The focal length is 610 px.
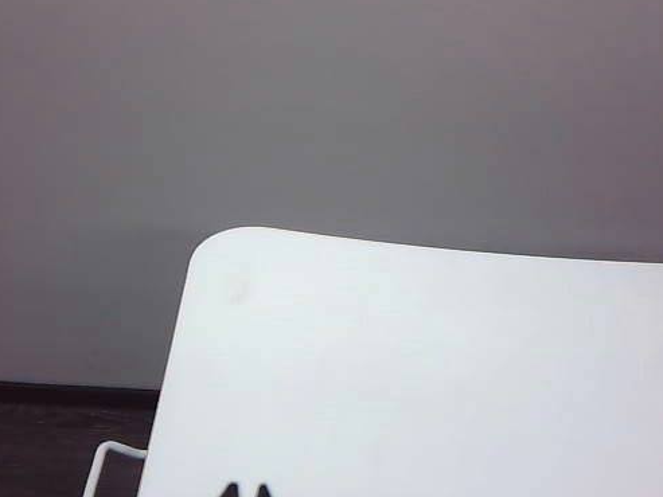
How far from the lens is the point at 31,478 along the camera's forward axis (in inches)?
42.82

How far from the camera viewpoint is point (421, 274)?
45.8cm

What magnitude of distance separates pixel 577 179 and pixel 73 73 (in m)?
0.680

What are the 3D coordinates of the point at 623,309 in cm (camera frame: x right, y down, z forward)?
(20.8, 4.4, 44.6)

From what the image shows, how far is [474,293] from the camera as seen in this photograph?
44.5 cm

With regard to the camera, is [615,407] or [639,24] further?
[639,24]

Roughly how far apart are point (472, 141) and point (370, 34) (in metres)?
0.201

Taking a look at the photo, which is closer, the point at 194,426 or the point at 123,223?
the point at 194,426

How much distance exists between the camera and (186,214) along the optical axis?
2.933 feet

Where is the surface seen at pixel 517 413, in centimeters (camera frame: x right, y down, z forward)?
(10.8, 9.7, 36.2)

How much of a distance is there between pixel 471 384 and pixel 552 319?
0.094m

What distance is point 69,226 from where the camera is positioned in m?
0.910

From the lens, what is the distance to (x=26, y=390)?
3.820 feet

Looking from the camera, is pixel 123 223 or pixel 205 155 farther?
pixel 123 223

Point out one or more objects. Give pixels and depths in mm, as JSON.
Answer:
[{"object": "table", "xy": [440, 382], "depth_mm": 376}]

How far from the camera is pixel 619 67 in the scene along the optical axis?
0.763 meters

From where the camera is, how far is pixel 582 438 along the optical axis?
351 millimetres

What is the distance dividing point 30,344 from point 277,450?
918 millimetres
